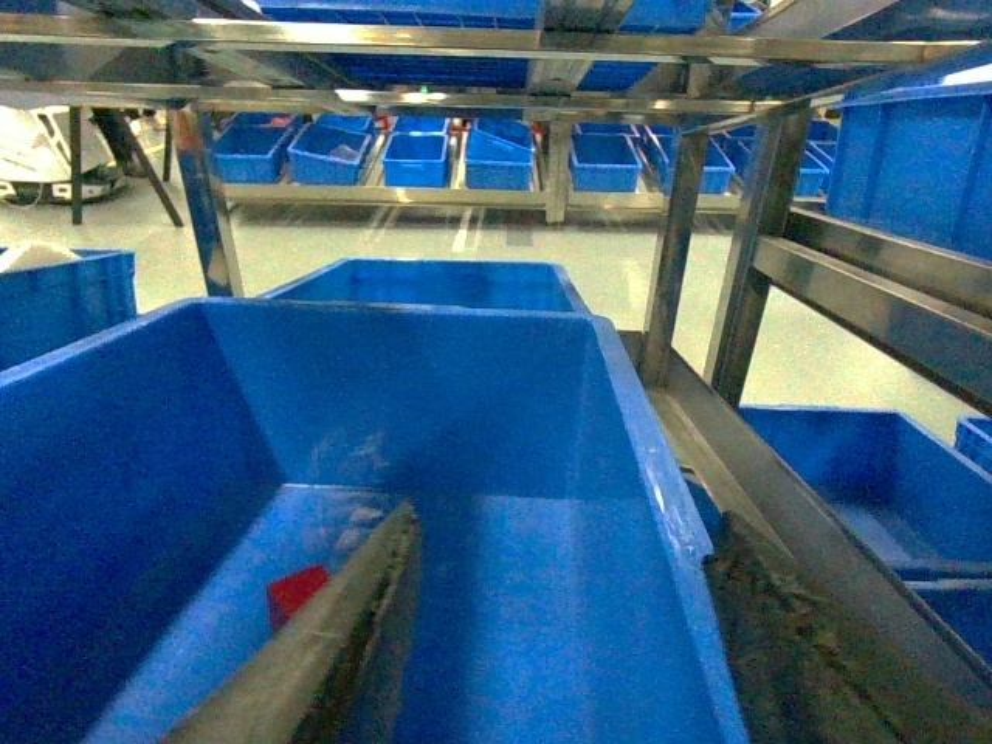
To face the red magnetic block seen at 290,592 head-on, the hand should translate 14.6 centimeters left and 23.4 centimeters down.
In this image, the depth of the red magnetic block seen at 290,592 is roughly 38.4 centimeters.
